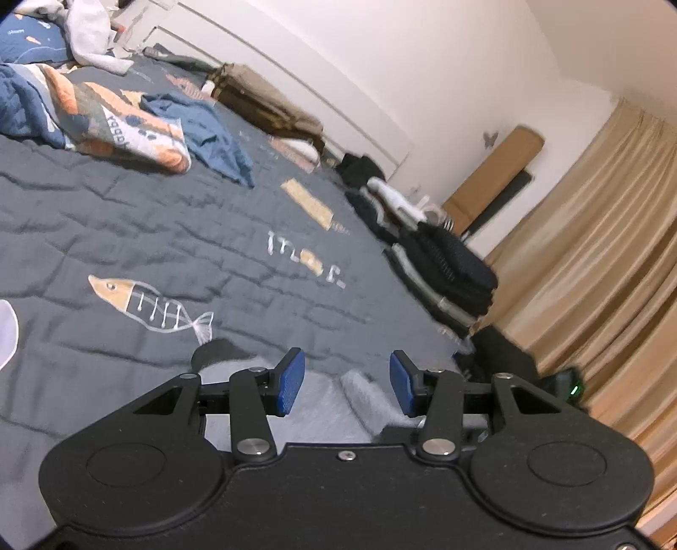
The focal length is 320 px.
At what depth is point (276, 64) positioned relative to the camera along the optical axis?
1378 millimetres

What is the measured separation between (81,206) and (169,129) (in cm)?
36.5

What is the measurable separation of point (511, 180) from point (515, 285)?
832mm

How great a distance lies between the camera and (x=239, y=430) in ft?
0.218

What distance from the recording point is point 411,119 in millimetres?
1850

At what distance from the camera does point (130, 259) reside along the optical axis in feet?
0.883

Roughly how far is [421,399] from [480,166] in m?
2.421

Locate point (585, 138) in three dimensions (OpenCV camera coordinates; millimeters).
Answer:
(1725, -1014, 1623)

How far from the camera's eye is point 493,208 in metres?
2.064

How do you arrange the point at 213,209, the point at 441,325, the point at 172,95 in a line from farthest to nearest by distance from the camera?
the point at 441,325 → the point at 172,95 → the point at 213,209

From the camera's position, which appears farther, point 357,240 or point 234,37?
point 234,37

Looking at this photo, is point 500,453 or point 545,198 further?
point 545,198

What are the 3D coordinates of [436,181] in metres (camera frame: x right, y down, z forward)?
(0.667, -0.731, 2.225)

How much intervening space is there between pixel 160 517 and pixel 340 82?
6.272 feet

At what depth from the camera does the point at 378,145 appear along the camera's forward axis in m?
1.885

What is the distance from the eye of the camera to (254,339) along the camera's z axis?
1.114ft

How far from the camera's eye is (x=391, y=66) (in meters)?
1.581

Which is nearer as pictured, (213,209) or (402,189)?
(213,209)

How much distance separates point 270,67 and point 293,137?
455 millimetres

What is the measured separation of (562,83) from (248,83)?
8.114 ft

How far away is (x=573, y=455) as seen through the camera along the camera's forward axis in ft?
0.148

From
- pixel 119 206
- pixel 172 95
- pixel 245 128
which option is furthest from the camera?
pixel 245 128

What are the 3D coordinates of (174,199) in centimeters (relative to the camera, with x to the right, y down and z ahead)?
(-25.5, -11.8, 41.0)
